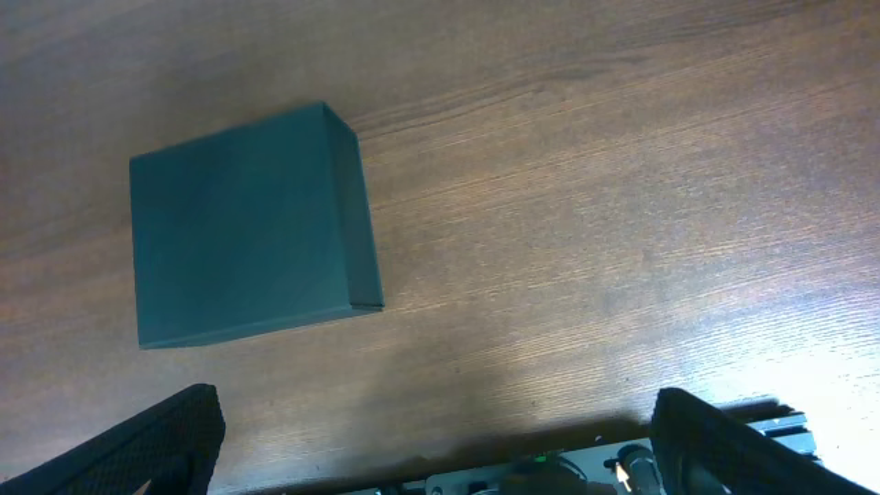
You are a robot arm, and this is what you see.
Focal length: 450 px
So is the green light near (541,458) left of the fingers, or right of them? Looks like right.
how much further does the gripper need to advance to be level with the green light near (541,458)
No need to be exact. 7 inches forward.
